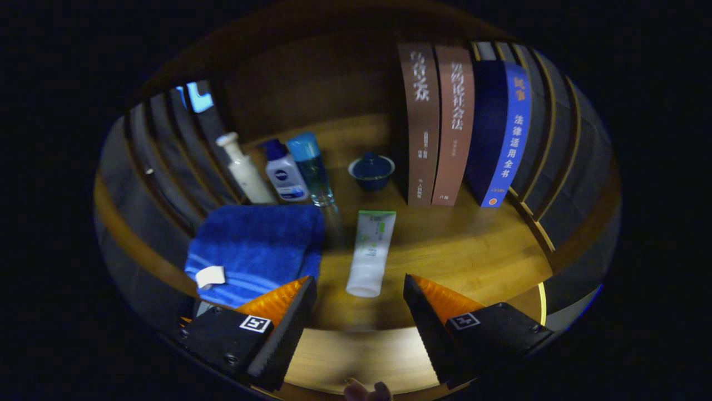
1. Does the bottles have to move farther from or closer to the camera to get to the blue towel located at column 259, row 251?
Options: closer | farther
closer
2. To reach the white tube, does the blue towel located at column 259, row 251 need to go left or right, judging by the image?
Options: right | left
right
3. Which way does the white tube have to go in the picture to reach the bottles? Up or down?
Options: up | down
up
